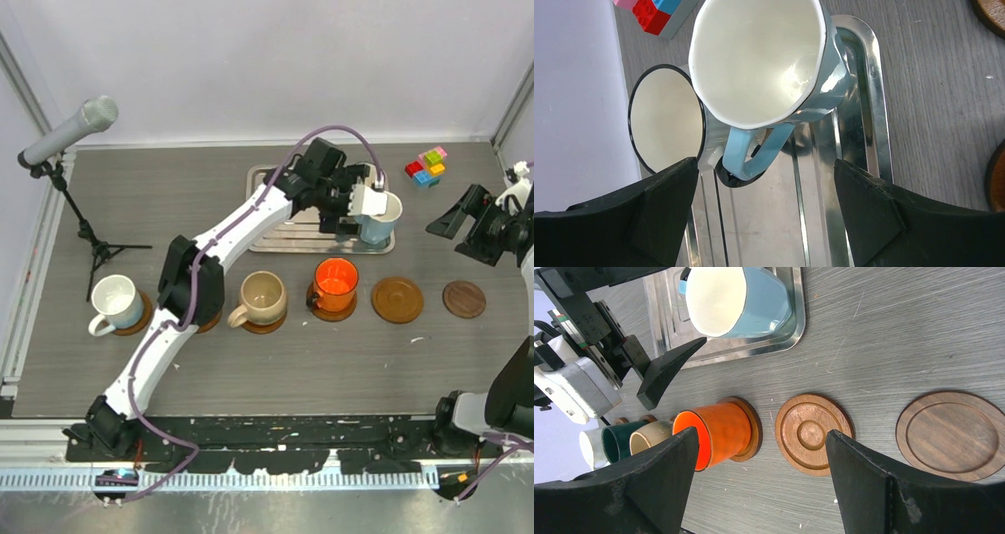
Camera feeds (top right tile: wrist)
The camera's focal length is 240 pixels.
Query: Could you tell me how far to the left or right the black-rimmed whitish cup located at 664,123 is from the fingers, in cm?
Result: left 8.6 centimetres
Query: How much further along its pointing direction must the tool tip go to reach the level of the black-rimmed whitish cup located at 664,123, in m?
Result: roughly 0.056 metres
